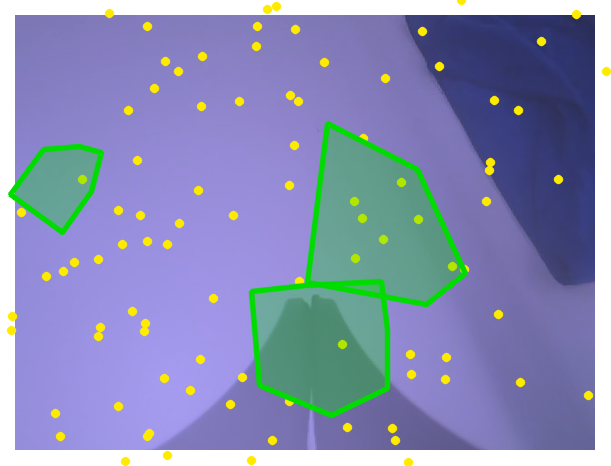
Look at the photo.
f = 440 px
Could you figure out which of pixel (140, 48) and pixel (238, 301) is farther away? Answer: Pixel (140, 48).
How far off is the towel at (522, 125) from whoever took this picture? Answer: 40.1 centimetres.
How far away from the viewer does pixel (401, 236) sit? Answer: 38.6 centimetres.
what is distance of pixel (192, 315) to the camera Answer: 37.2 centimetres.
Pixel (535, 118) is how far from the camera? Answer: 40.0 centimetres.
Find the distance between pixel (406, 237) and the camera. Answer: 38.6 centimetres.
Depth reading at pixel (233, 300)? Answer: 37.4 centimetres.
